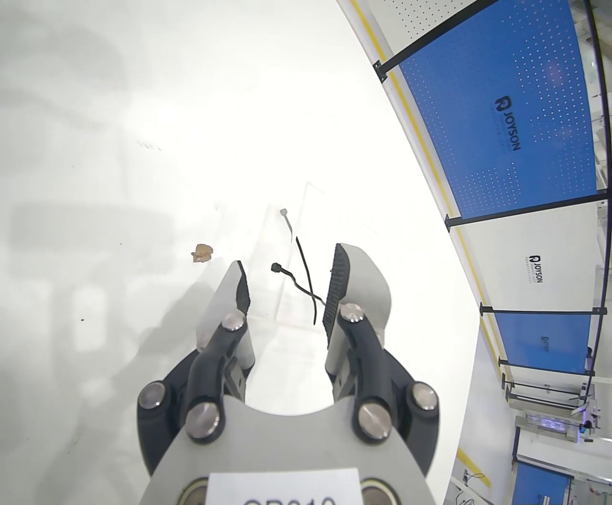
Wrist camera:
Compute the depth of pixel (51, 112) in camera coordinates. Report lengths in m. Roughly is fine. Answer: 0.10 m.
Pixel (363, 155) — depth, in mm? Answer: 276 mm.
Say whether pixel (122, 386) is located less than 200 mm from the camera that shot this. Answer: Yep.
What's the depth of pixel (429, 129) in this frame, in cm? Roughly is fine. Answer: 181 cm.
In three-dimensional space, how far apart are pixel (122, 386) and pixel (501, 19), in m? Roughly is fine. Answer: 2.10 m.
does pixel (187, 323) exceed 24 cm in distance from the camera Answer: Nope.
